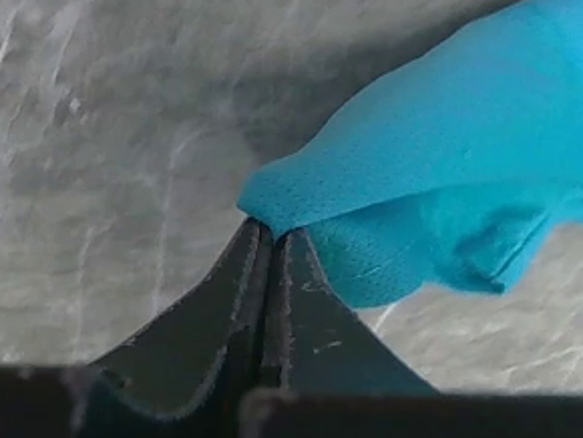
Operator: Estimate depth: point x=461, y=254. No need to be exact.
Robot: 23 cm.
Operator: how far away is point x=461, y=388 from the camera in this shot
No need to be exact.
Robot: 31 cm.
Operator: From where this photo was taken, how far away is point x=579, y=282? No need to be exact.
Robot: 31 cm.
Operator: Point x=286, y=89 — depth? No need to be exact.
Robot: 23 cm.
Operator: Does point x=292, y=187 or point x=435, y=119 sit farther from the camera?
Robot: Point x=435, y=119.
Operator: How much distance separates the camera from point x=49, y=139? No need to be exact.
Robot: 21 cm.
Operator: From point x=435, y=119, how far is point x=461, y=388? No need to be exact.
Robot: 17 cm.
